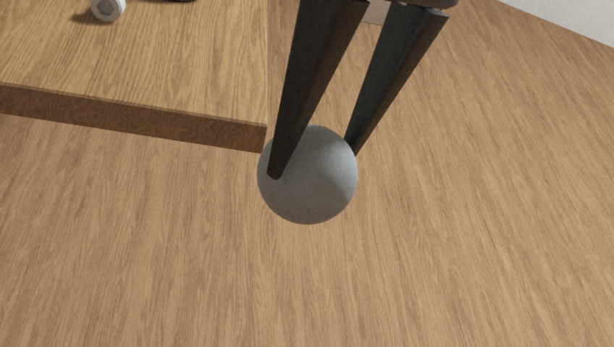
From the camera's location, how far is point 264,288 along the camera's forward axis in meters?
1.725

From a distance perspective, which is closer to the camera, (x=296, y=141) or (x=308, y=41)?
(x=308, y=41)

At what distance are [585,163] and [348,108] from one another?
27.25 inches

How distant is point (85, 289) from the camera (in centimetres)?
161.8

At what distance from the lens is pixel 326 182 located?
1.528 ft

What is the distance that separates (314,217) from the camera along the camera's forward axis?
1.564ft

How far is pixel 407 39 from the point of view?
0.480 metres

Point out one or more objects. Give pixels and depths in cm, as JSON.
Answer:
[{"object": "ball", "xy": [310, 178], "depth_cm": 46.3}]

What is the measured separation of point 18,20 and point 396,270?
1.198m

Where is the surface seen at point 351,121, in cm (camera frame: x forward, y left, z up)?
(50.5, -2.6, 3.0)

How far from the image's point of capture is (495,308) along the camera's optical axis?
1.825 meters

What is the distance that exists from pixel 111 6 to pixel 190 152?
1257mm

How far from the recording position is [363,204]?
2065mm

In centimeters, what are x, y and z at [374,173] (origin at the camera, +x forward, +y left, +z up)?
(219.7, -17.0, -0.1)

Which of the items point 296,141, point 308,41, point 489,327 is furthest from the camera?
point 489,327

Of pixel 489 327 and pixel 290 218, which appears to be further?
pixel 489 327

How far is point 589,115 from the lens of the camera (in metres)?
2.791

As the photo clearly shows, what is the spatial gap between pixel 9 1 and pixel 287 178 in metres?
0.506
